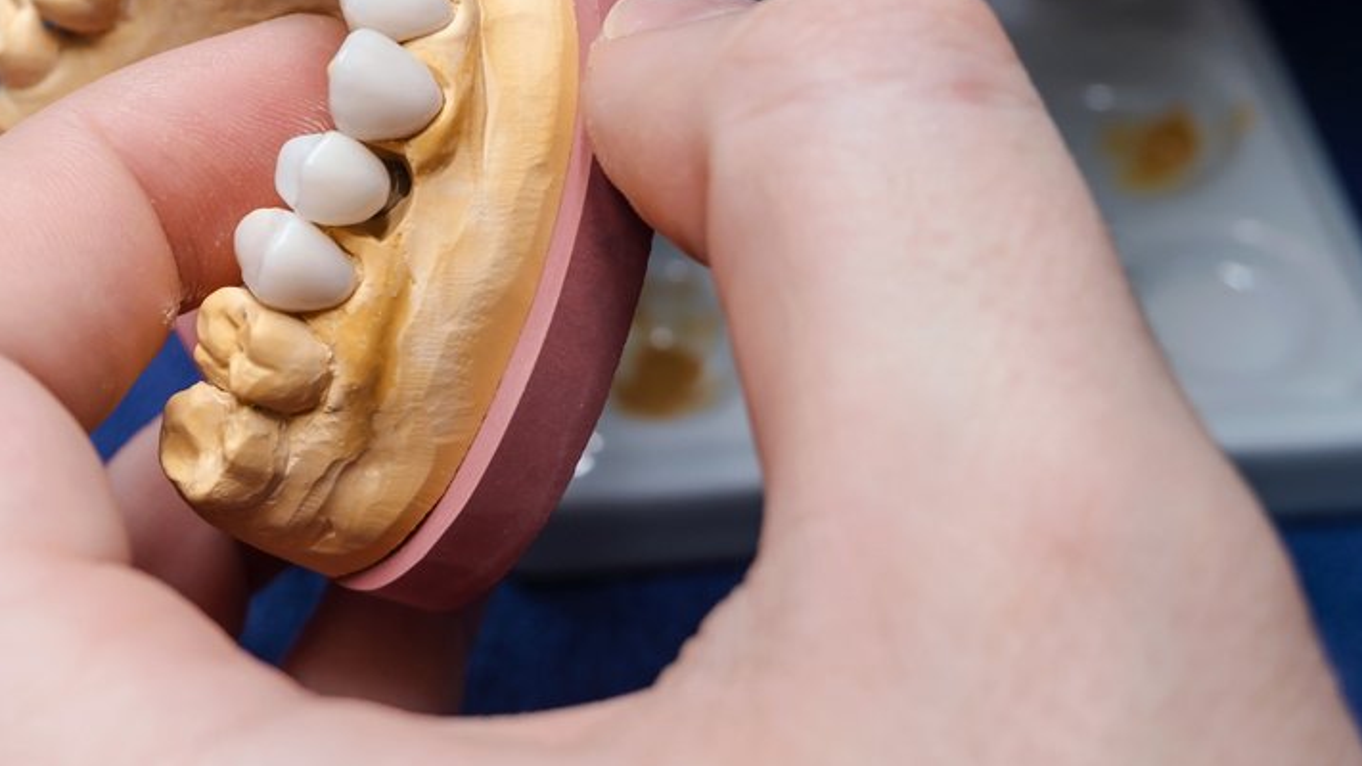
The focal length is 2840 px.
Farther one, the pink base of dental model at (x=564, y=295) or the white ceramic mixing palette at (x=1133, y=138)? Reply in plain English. The white ceramic mixing palette is the more distant one.
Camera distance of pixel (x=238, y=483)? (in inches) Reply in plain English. It's roughly 7.7 inches from the lens.
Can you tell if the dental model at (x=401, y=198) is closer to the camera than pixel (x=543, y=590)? yes
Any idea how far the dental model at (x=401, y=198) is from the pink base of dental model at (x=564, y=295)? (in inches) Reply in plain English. roughly 0.5 inches
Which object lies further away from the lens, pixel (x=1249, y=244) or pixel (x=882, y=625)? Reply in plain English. It's pixel (x=1249, y=244).
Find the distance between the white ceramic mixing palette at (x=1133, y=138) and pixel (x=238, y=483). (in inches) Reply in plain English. Best guess: 5.2 inches.
